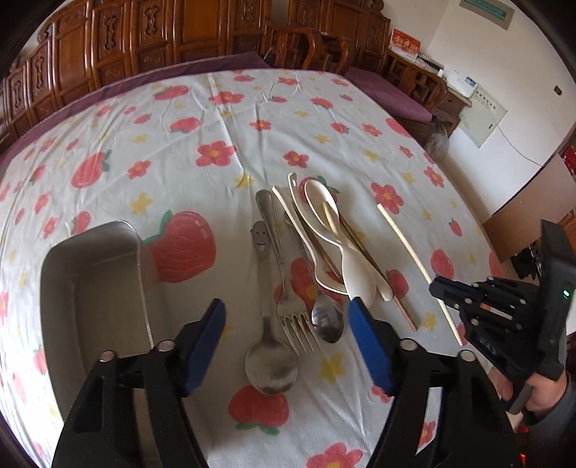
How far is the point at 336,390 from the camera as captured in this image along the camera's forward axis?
16.3 centimetres

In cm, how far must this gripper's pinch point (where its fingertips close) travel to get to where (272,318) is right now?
6.4

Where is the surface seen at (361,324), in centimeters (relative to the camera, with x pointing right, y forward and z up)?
(3.5, 9.7, -3.8)

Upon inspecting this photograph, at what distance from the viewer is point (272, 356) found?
0.17m

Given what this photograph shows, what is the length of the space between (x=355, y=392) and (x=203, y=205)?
0.800 feet

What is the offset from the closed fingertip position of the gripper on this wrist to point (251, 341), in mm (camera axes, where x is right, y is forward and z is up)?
(-30, 43, -47)

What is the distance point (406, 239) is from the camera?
0.26 meters

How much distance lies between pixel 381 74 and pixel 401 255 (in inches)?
57.71

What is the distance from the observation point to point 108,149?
0.24 metres

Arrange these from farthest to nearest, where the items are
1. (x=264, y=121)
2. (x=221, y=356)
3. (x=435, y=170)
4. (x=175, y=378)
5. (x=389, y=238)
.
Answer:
(x=435, y=170), (x=264, y=121), (x=389, y=238), (x=221, y=356), (x=175, y=378)

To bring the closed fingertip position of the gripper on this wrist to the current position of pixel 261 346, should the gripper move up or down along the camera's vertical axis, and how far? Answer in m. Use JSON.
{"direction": "down", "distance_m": 0.050}

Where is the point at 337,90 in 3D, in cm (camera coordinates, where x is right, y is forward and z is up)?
(12.5, 45.1, 39.1)

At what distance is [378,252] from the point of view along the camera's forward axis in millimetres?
238

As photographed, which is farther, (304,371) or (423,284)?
(423,284)

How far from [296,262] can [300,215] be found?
0.06 metres

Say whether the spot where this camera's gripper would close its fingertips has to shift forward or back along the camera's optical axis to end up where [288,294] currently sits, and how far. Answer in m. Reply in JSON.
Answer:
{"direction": "forward", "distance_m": 0.067}

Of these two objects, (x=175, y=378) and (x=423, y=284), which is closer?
(x=175, y=378)

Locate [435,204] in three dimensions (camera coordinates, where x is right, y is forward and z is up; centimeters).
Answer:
(24.9, 30.8, 6.9)

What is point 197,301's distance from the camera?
0.18 meters

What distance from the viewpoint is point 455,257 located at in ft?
0.86

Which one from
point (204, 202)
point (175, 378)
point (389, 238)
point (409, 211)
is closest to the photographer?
point (175, 378)

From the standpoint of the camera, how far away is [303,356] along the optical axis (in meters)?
0.17

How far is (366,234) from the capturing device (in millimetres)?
246

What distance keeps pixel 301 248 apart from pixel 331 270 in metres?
0.04

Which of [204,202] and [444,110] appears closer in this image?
[204,202]

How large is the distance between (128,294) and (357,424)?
0.809ft

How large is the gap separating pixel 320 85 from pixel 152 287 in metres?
0.56
